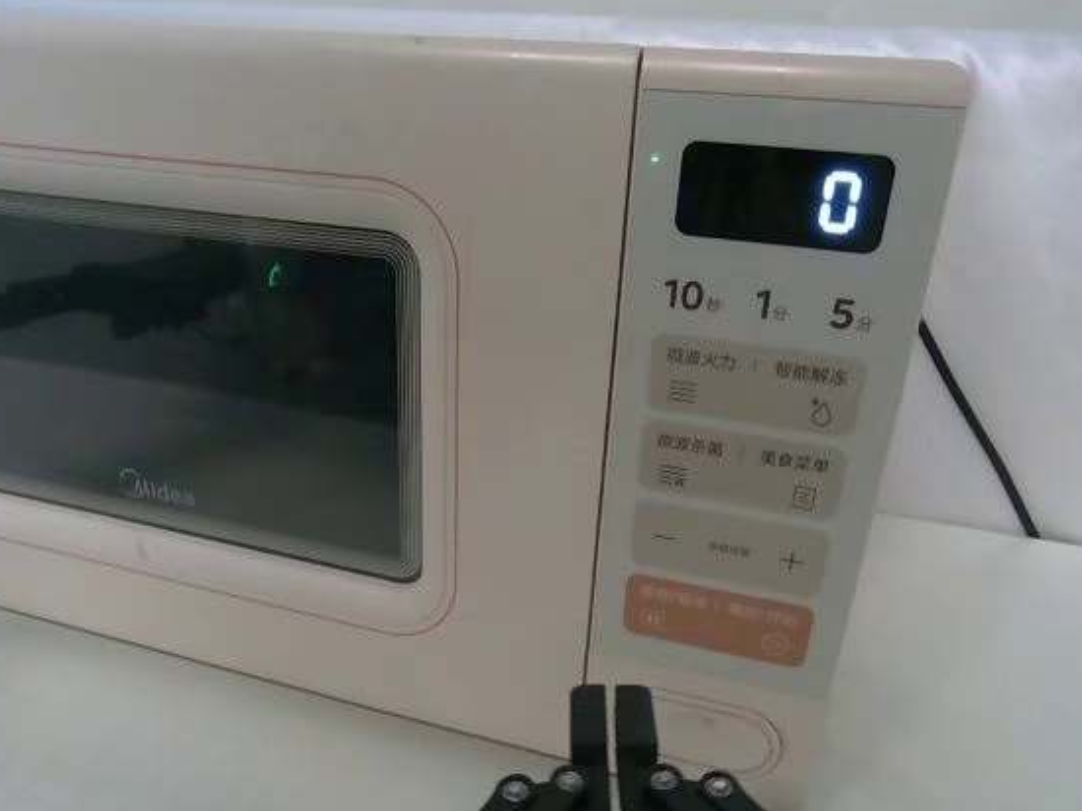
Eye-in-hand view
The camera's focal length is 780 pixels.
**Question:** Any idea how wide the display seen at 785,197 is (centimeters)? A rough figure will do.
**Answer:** 2

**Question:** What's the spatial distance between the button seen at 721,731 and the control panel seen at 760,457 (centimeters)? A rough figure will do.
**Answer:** 10

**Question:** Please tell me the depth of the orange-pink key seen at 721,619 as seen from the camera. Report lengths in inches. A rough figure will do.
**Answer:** 10

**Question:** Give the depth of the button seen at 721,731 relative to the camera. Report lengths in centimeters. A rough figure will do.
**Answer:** 26

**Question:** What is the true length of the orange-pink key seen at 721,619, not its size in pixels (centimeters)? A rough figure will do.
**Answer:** 6

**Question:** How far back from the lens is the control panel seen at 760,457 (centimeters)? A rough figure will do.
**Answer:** 22

